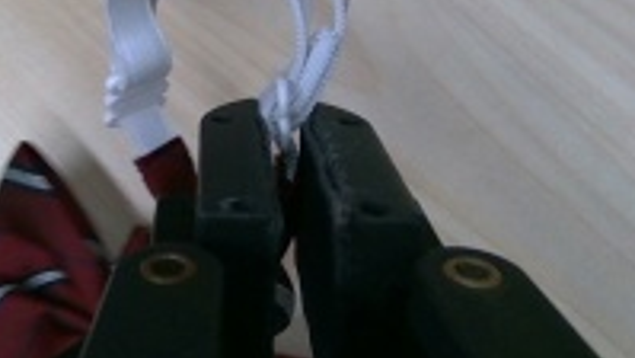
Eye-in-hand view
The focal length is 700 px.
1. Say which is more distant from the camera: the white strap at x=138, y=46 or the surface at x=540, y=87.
The surface at x=540, y=87
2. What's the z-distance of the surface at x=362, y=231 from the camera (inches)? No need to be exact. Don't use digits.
Three inches
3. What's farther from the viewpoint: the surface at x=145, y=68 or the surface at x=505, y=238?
The surface at x=505, y=238
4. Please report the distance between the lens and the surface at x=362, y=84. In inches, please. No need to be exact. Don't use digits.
Eight inches
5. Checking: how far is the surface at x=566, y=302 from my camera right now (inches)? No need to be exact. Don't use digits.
Eight inches
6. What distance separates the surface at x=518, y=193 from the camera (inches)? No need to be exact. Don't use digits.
Eight inches
